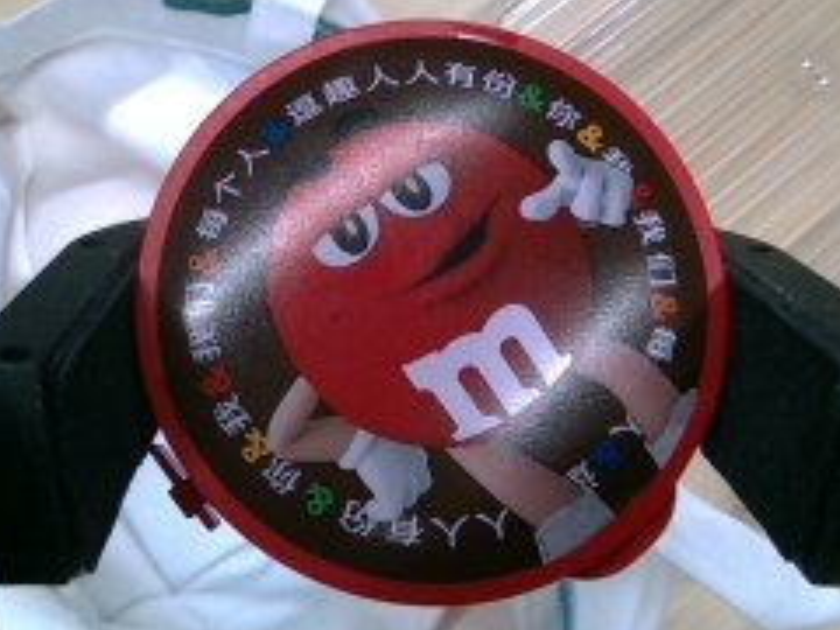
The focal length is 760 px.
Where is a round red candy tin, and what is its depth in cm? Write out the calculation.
Location: (432, 327)
Edge pixels: (141, 311), (726, 311)
Size in the image = 726 − 141 = 585 px
Physical size ≈ 6.6 cm
Depth = focal length × physical size ÷ size in the image = 760 × 6.6 ÷ 585 = 8.6 cm
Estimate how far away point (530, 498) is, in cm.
8.2
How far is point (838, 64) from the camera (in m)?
0.324
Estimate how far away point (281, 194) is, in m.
0.086
